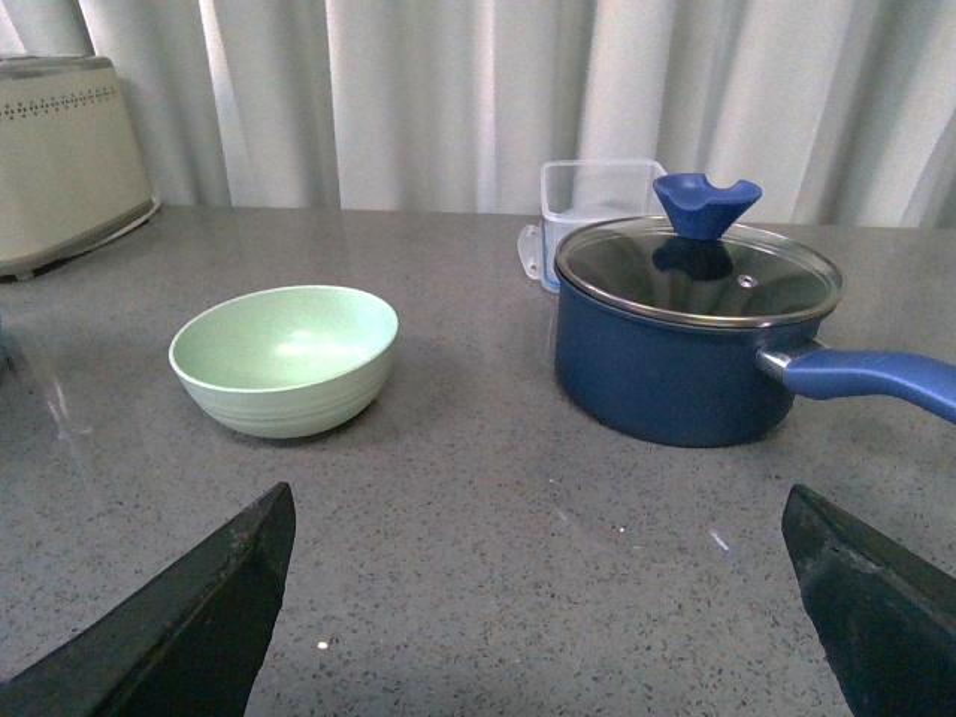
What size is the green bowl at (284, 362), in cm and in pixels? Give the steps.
Actual span ≈ 12.6 cm
Edge pixels: (171, 361), (392, 361)
Span in pixels = 392 - 171 = 221 px
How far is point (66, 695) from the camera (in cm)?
5.8
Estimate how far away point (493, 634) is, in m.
0.252
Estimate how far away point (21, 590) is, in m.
0.271
